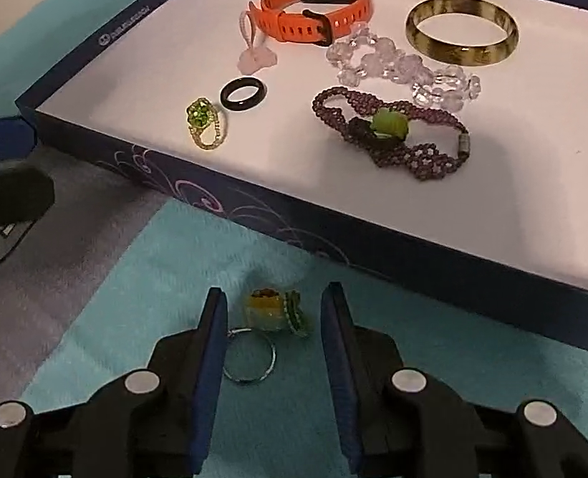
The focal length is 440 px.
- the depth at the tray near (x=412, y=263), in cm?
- 12.0 cm
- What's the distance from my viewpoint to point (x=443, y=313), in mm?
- 129 mm
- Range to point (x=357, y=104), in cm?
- 18.2 cm
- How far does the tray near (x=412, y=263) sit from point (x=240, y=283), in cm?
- 6.1 cm
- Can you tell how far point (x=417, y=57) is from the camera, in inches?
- 7.5 in
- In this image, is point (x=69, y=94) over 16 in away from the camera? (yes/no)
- No
